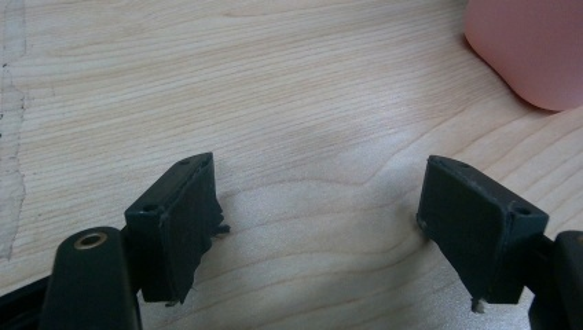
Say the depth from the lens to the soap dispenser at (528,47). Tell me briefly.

The soap dispenser at (528,47) sits 11.3 centimetres from the camera.

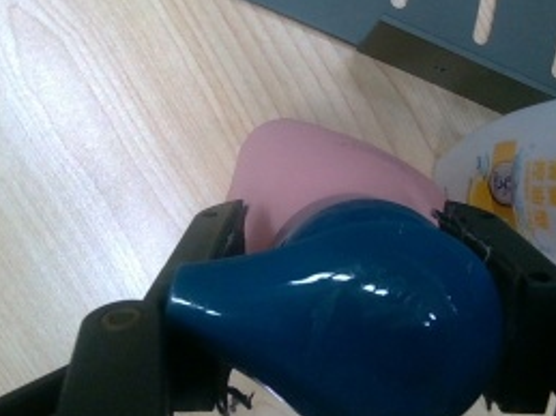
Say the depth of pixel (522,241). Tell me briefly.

Pixel (522,241) sits 8.6 centimetres from the camera.

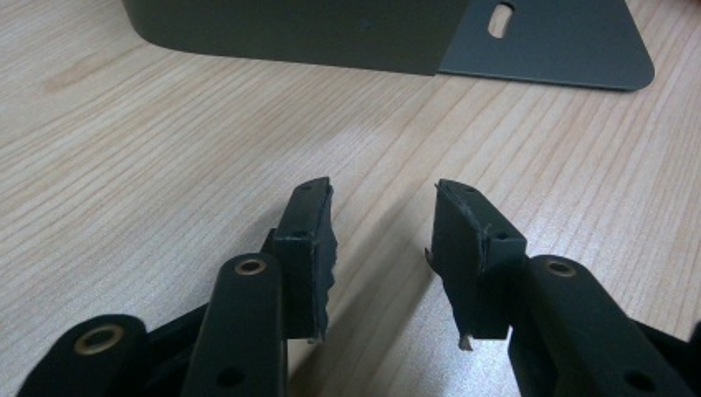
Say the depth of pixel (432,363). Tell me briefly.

Pixel (432,363) sits 10.0 centimetres from the camera.

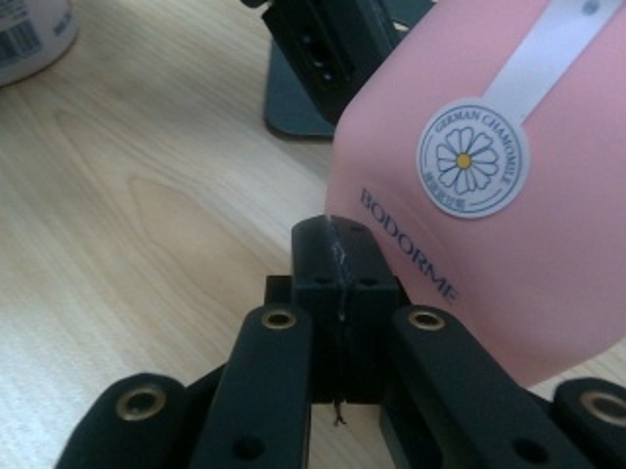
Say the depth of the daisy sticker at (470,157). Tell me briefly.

The daisy sticker at (470,157) sits 7.5 centimetres from the camera.

